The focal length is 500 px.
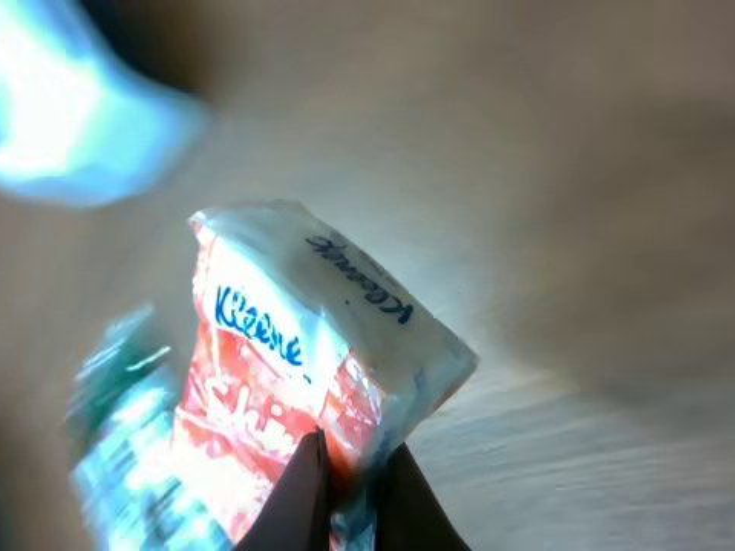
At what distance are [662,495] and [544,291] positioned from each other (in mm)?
70

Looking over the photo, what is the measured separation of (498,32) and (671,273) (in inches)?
3.80

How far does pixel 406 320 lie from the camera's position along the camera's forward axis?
0.288 ft

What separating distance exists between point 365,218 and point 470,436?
9.7 cm

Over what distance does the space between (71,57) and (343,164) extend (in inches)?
5.77

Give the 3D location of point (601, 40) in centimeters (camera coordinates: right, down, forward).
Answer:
(7.1, -7.1, 15.1)

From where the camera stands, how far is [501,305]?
178mm

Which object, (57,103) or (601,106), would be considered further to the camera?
(57,103)

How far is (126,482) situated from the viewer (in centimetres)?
35.0

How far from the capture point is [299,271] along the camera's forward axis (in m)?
0.09

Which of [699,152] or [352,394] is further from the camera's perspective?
[699,152]

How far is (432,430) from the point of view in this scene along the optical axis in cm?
20.0

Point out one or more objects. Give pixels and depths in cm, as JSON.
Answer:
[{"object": "pack", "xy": [291, 360], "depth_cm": 9.1}]

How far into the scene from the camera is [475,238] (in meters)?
0.18

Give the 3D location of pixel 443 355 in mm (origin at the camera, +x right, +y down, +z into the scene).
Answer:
(13, 13, 84)

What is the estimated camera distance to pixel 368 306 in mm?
88

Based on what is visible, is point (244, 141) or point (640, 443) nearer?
point (640, 443)

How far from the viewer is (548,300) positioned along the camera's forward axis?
16.7 centimetres
